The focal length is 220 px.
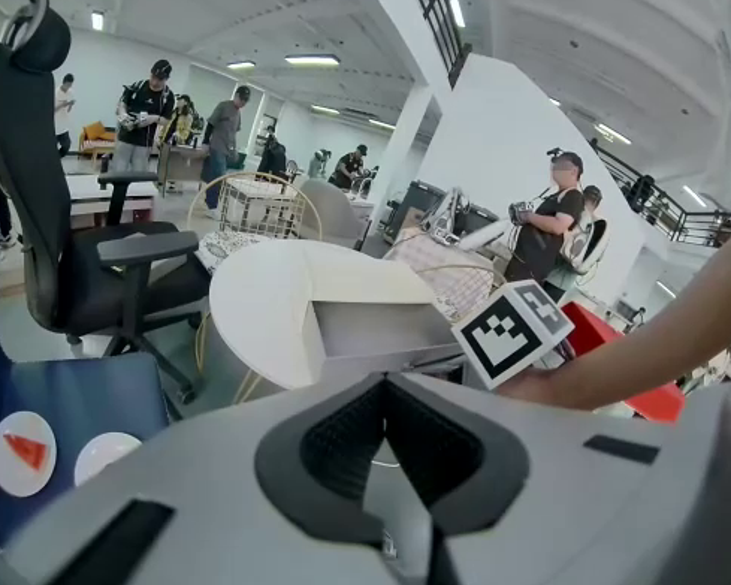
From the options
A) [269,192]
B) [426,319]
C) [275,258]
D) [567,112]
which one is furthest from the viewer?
[567,112]

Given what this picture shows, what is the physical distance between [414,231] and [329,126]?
5.360 metres

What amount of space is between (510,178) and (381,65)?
276.1cm

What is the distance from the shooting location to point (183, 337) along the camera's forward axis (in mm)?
955

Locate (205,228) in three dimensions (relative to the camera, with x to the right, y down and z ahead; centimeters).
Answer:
(-185.7, -69.0, 226.0)

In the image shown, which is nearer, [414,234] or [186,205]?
[414,234]

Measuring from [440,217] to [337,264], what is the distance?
4.314 ft

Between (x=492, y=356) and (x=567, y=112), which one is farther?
(x=567, y=112)

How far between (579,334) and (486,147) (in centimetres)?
335.1

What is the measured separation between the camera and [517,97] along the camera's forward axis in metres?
2.335

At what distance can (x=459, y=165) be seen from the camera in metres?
3.139

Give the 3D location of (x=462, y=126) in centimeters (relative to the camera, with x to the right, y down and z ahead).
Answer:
(158.5, -272.2, 291.3)

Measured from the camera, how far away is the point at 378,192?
10.066 feet

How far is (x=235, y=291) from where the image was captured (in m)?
0.367

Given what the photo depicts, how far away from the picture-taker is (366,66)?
2668mm

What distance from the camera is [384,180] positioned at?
2.972 m

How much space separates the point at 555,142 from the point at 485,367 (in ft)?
13.895

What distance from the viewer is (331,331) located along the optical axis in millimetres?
369

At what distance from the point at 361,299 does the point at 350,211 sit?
2.963 feet

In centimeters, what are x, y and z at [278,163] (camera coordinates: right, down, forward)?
(-143.2, -202.6, 317.1)

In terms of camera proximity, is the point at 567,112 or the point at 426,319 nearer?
the point at 426,319

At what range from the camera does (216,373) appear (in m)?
0.933

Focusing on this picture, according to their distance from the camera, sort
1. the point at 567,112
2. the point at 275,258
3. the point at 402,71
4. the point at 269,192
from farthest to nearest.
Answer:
the point at 567,112 → the point at 402,71 → the point at 269,192 → the point at 275,258
